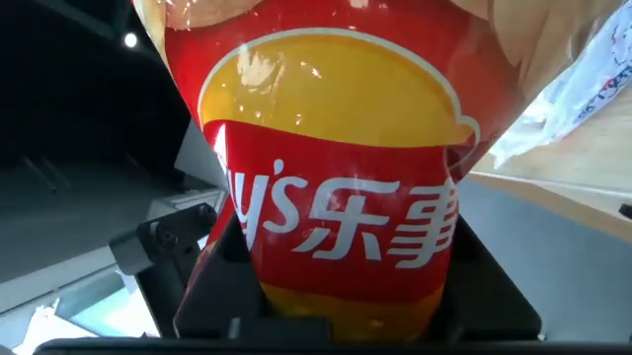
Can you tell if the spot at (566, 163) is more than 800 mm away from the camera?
No.
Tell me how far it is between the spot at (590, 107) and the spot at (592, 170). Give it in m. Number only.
0.096
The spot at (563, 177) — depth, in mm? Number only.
492
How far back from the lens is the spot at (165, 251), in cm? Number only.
19.3
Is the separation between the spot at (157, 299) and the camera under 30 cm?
Yes.
